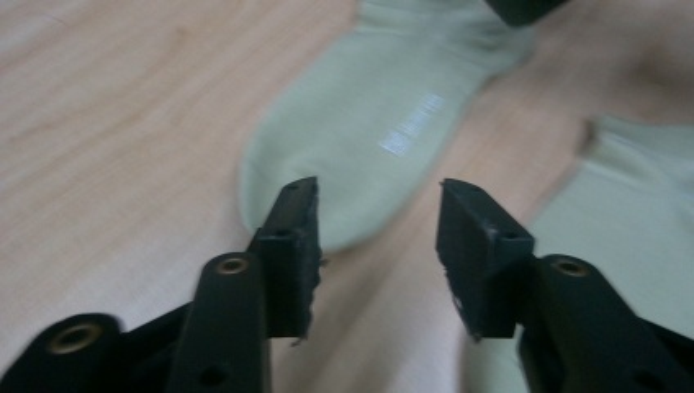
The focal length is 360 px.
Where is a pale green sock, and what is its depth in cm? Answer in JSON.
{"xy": [356, 128], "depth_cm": 17.4}
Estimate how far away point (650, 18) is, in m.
0.22
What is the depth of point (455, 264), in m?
0.09
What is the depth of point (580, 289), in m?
0.06
